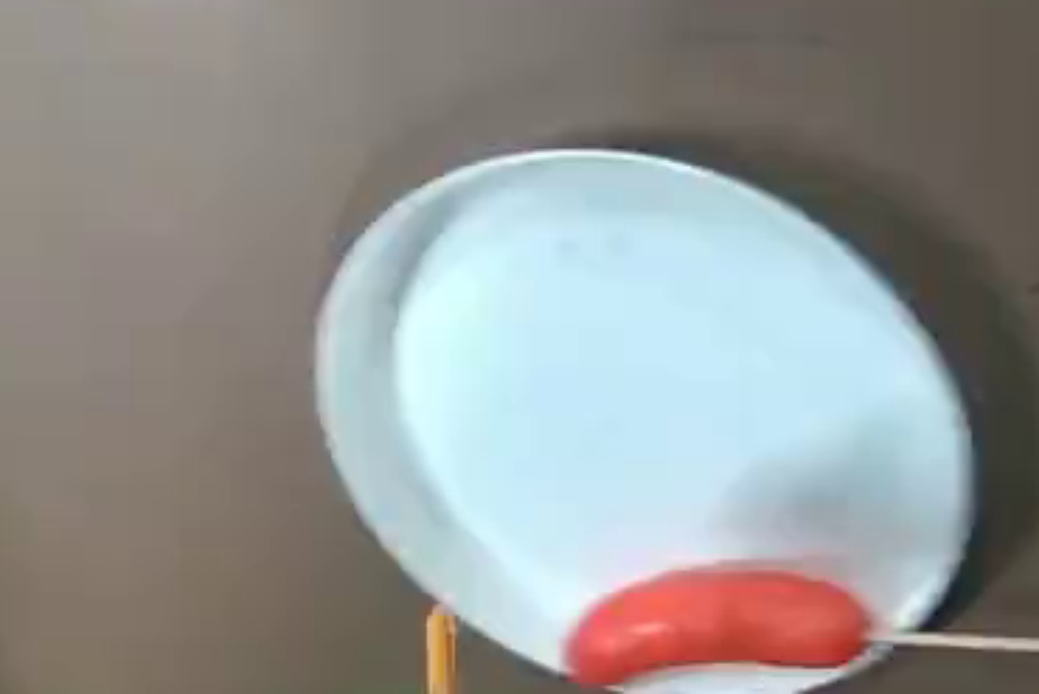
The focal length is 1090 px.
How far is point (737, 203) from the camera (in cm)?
25.3
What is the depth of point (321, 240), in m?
0.325
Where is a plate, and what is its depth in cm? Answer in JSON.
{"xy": [605, 369], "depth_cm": 30.3}
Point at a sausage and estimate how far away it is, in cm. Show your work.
Location: (697, 616)
Edge pixels: (574, 632), (865, 609)
Span in pixels = √((865 − 574)² + (632 − 609)²) = 292 px
Physical span ≈ 8.8 cm
Distance = focal length × physical span ÷ span in pixels = 1090 × 8.8 ÷ 292 = 32.8 cm
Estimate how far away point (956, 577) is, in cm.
29.9
